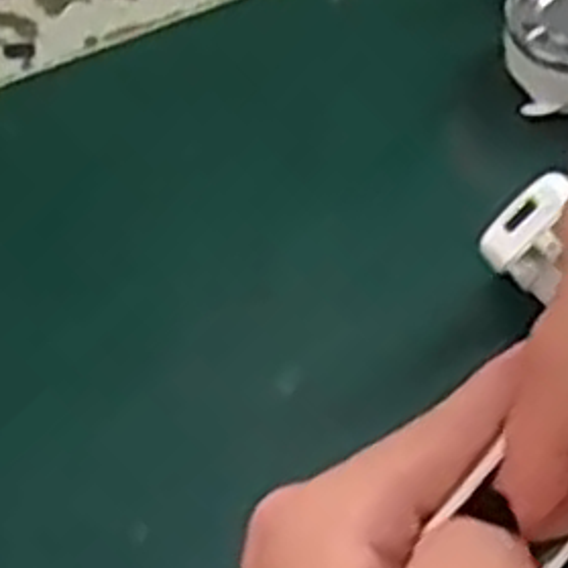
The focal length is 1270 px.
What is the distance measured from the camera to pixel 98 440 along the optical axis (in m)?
0.340

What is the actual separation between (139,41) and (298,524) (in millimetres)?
205

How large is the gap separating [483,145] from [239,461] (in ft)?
0.406

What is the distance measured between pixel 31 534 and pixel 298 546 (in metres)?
0.100

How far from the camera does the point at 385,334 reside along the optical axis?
14.00 inches

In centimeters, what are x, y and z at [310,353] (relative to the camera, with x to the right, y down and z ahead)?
(0.7, 1.9, 35.4)

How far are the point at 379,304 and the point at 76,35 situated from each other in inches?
5.58

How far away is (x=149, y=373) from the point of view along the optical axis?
34.9 centimetres

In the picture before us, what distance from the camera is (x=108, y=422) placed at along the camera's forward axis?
0.343 meters

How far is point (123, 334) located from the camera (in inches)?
13.85

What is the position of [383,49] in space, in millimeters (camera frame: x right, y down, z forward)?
(31, -74, 407)

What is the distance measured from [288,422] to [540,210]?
0.102 meters

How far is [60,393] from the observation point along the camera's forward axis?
1.129ft

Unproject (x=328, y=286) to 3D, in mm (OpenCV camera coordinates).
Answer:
(13, 1, 361)

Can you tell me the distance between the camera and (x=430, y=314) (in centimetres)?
35.7

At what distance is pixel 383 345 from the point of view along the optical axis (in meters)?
0.355

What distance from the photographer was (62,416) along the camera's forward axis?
34.2 cm

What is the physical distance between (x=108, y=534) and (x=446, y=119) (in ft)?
0.537
